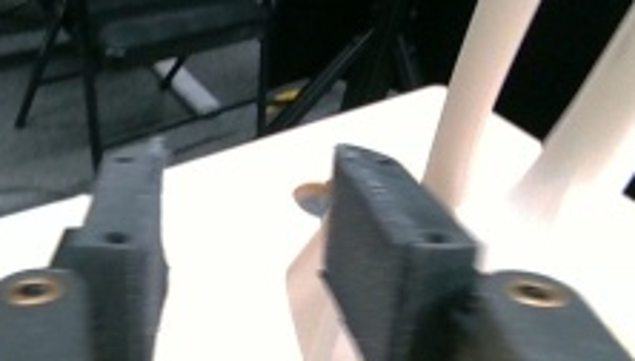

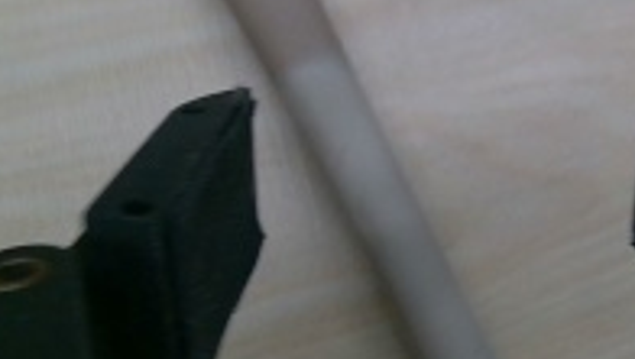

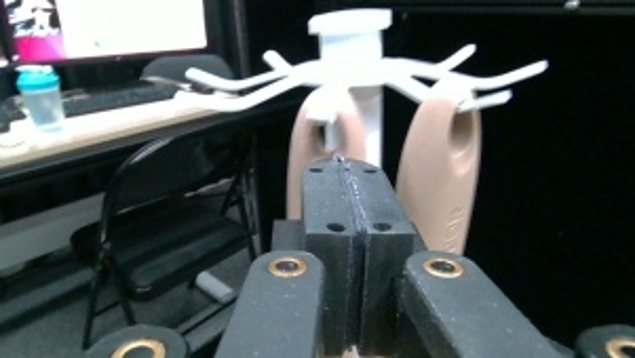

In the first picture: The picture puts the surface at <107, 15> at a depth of 1.09m.
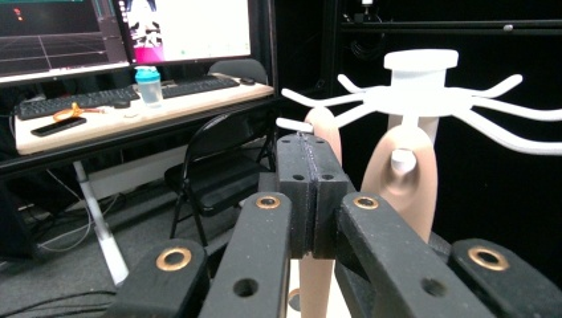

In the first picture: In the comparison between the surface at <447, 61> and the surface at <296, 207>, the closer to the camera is the surface at <296, 207>.
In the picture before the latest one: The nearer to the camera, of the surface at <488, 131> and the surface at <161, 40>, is the surface at <488, 131>.
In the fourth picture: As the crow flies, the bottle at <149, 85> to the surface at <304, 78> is 0.70m.
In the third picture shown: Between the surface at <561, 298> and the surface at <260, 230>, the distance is 0.97m.
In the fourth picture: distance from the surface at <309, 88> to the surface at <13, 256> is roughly 1.57m
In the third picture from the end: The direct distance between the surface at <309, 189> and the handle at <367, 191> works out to 0.02m.
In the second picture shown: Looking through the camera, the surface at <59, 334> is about 0.07m away.
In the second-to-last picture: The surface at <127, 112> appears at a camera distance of 1.34m.
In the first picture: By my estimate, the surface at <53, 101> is 1.58m from the camera.
